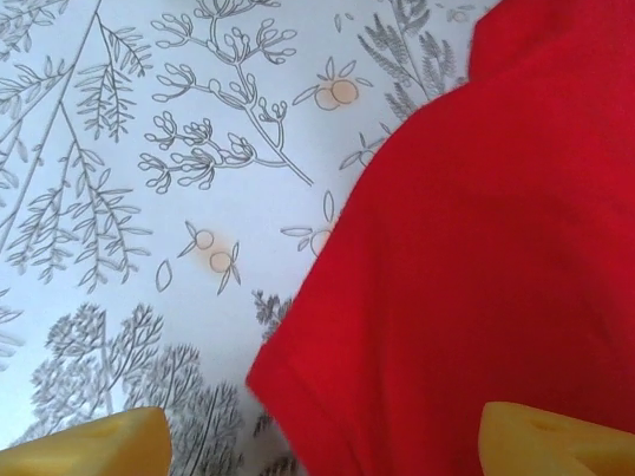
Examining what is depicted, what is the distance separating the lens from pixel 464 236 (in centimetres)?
15.0

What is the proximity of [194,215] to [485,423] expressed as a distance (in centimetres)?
10.3

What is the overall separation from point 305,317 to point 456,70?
0.119 meters

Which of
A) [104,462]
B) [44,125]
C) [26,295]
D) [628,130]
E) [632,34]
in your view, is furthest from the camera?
[632,34]

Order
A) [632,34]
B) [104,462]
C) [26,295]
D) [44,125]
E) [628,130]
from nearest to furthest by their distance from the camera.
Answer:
[104,462] → [26,295] → [44,125] → [628,130] → [632,34]

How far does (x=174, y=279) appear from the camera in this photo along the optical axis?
140mm

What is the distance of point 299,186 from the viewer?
0.516ft

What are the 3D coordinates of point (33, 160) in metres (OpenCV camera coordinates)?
(-0.091, -0.025, 0.148)

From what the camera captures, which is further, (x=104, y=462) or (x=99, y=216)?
(x=99, y=216)

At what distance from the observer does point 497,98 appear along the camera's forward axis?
0.546ft

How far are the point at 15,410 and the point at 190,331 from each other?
5.0 centimetres

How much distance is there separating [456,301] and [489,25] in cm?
11.4

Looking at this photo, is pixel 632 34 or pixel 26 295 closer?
pixel 26 295

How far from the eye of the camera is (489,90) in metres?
0.167

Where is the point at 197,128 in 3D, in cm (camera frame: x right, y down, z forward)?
(-4.1, -3.8, 16.0)

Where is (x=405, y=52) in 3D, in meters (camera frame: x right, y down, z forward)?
(0.035, -0.074, 0.185)

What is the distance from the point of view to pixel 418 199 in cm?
15.3

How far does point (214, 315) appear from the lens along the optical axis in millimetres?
138

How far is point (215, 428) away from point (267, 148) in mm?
91

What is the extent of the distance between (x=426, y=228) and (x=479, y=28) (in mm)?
92

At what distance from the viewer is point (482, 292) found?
145mm

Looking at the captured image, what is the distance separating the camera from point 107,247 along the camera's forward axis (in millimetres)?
141

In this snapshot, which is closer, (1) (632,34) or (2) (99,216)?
(2) (99,216)
